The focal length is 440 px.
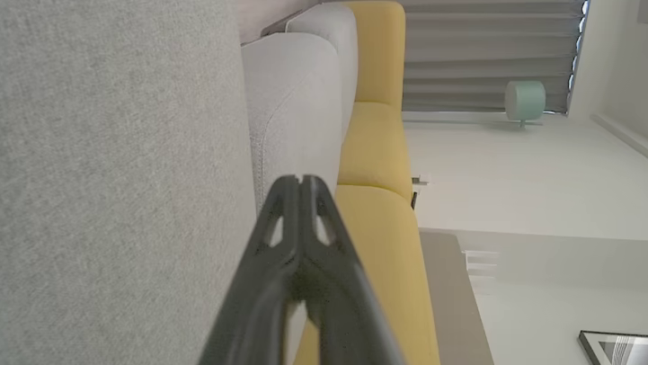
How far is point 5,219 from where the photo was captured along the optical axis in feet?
0.405

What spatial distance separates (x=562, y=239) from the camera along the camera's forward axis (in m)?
1.969

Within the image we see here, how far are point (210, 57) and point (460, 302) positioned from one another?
1531 mm

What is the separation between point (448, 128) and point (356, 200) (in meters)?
1.847

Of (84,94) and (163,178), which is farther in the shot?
(163,178)

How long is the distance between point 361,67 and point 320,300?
2.750 meters

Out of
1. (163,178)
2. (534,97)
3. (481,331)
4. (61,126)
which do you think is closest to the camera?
(61,126)

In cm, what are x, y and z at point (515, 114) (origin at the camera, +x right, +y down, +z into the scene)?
(130.7, -46.9, 305.0)

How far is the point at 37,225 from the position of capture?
0.135 metres

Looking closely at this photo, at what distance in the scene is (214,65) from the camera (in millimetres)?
281

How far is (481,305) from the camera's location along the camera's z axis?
192.9 cm

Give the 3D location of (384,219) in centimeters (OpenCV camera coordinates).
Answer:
(20.5, 12.6, 153.6)

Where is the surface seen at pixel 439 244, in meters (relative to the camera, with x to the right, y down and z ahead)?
(0.490, 0.265, 1.934)

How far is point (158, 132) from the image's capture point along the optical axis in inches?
8.14

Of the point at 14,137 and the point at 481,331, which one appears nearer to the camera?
the point at 14,137

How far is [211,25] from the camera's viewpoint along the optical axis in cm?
27.5

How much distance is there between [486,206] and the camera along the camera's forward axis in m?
2.208

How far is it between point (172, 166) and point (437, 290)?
1.581 m

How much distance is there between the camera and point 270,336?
0.067m

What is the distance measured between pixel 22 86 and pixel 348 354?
12.6 cm

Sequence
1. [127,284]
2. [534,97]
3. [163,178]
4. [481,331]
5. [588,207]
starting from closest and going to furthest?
[127,284], [163,178], [481,331], [588,207], [534,97]

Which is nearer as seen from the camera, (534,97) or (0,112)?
(0,112)

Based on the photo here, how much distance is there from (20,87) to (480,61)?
12.000 ft
